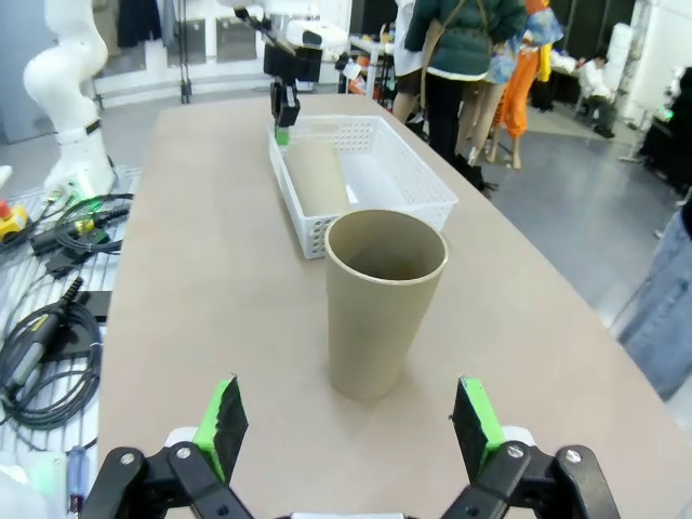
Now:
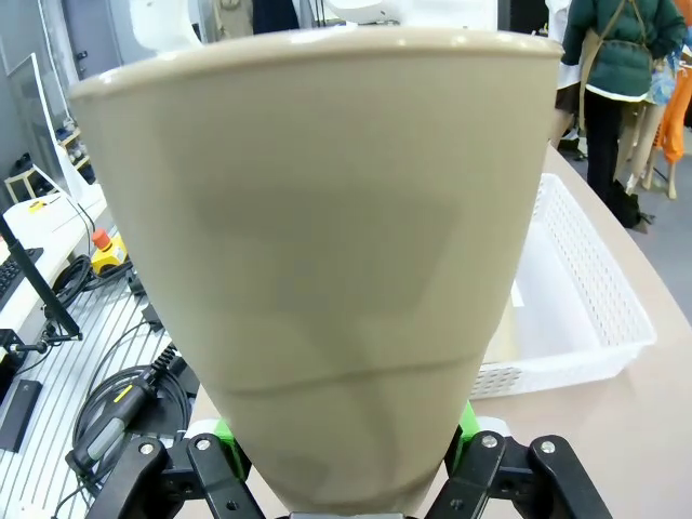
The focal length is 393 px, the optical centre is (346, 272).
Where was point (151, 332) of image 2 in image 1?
[56, 280]
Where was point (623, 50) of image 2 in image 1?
[463, 36]
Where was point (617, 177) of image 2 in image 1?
[460, 152]
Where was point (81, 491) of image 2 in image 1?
[9, 420]
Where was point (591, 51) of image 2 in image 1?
[434, 38]
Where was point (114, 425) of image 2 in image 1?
[34, 350]
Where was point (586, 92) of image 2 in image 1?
[427, 74]
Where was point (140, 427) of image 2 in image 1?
[57, 350]
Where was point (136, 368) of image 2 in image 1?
[47, 306]
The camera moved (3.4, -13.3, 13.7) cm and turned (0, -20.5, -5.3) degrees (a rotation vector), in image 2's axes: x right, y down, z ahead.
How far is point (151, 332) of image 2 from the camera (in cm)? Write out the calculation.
In image 1: (56, 280)
Lens distortion: too large to triangulate
Estimated depth ≈ 63.7 cm
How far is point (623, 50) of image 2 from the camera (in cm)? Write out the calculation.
In image 1: (463, 36)
Lens distortion: too large to triangulate
Estimated depth ≈ 118.8 cm
